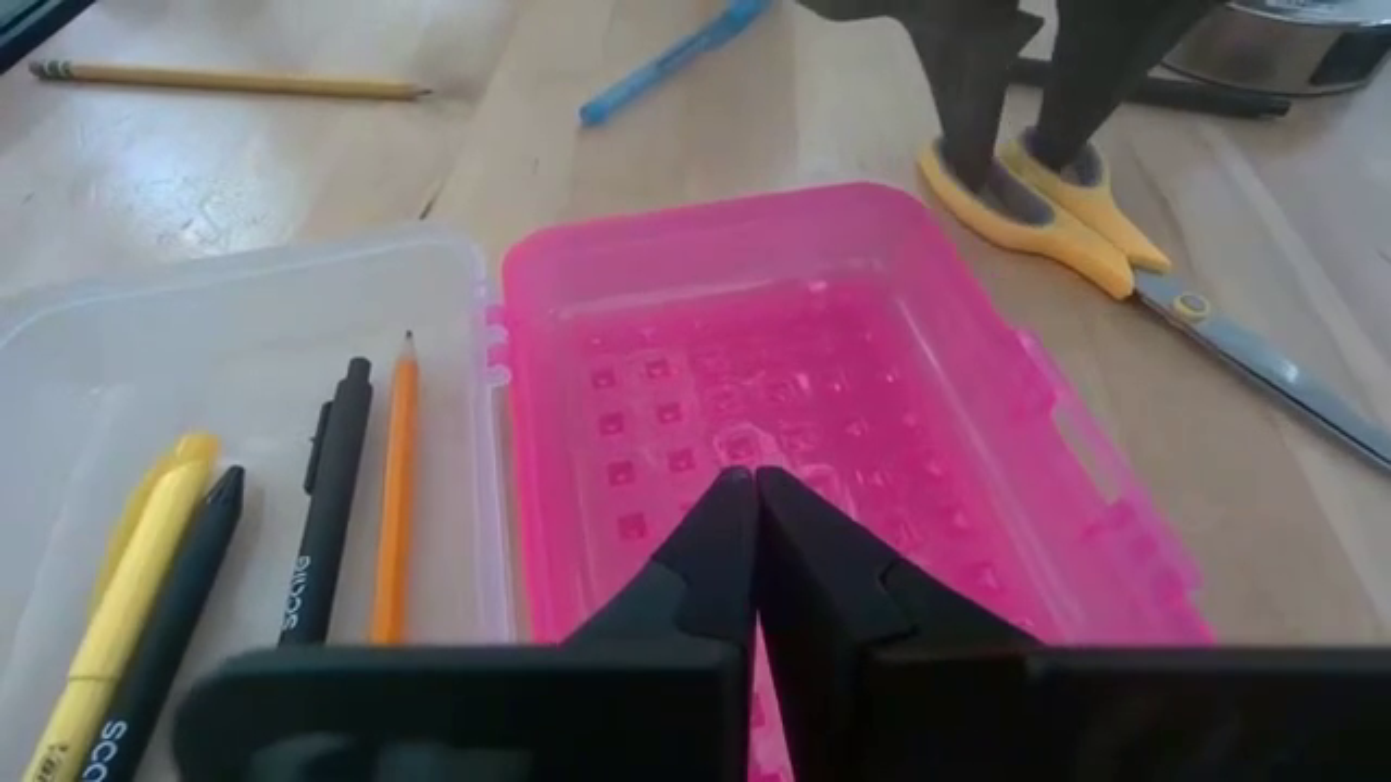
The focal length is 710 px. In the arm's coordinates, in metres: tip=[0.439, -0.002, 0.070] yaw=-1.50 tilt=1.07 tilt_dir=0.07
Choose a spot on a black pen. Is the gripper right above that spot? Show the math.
Black pen: at (335, 455)
Where the gripper would land: (740, 672)
Error right in the picture ≈ -0.108 m
Error up in the picture ≈ 0.054 m
Picture right, in the arm's axes = (cos(yaw), sin(yaw)) = (cos(-1.50), sin(-1.50)) = (0.071, -0.997)
Picture up, in the arm's axes = (-sin(yaw), cos(yaw)) = (0.997, 0.071)
Move = error right × picture right + error up × picture up = -0.108 × (0.071, -0.997) + 0.054 × (0.997, 0.071) = (0.046, 0.112) m
Target = tip + move = (0.439, -0.002) + (0.046, 0.112) = (0.485, 0.110) m
Length of the move = √(0.046² + 0.112²) = 0.121 m
Lined up (within 0.02 m)? 0.121 ≥ 0.02, so no
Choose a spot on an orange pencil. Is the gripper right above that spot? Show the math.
Orange pencil: at (394, 550)
Where the gripper would land: (740, 672)
Error right in the picture ≈ -0.087 m
Error up in the picture ≈ 0.027 m
Picture right, in the arm's axes = (cos(yaw), sin(yaw)) = (cos(-1.50), sin(-1.50)) = (0.071, -0.997)
Picture up, in the arm's axes = (-sin(yaw), cos(yaw)) = (0.997, 0.071)
Move = error right × picture right + error up × picture up = -0.087 × (0.071, -0.997) + 0.027 × (0.997, 0.071) = (0.021, 0.089) m
Target = tip + move = (0.439, -0.002) + (0.021, 0.089) = (0.460, 0.087) m
Length of the move = √(0.021² + 0.089²) = 0.091 m
Lined up (within 0.02 m)? 0.091 ≥ 0.02, so no
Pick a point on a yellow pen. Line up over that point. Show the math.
Yellow pen: at (146, 541)
Where the gripper would land: (740, 672)
Error right in the picture ≈ -0.145 m
Error up in the picture ≈ 0.025 m
Picture right, in the arm's axes = (cos(yaw), sin(yaw)) = (cos(-1.50), sin(-1.50)) = (0.071, -0.997)
Picture up, in the arm's axes = (-sin(yaw), cos(yaw)) = (0.997, 0.071)
Move = error right × picture right + error up × picture up = -0.145 × (0.071, -0.997) + 0.025 × (0.997, 0.071) = (0.015, 0.146) m
Target = tip + move = (0.439, -0.002) + (0.015, 0.146) = (0.454, 0.144) m
Length of the move = √(0.015² + 0.146²) = 0.147 m
Lined up before moving (within 0.02 m)? 0.147 ≥ 0.02, so no
